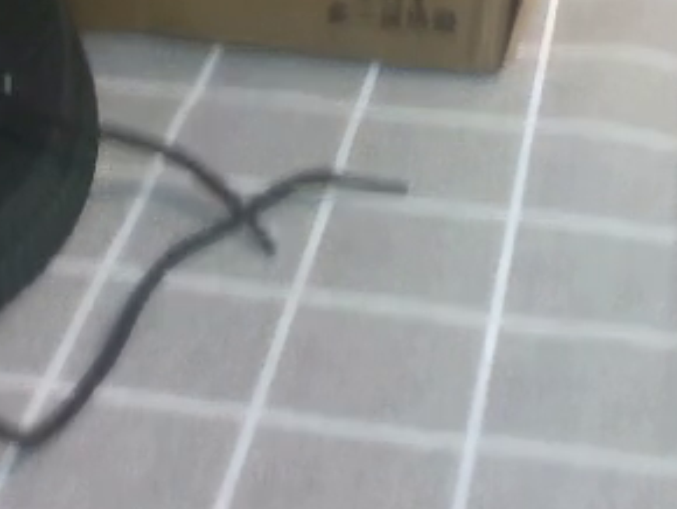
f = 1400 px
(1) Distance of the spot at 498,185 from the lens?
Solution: 368 millimeters
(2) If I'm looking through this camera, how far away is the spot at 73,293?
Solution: 339 millimeters
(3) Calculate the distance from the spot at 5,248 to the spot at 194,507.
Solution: 81 millimeters
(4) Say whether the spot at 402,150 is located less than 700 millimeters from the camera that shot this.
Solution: Yep
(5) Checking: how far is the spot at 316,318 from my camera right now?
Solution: 331 millimeters
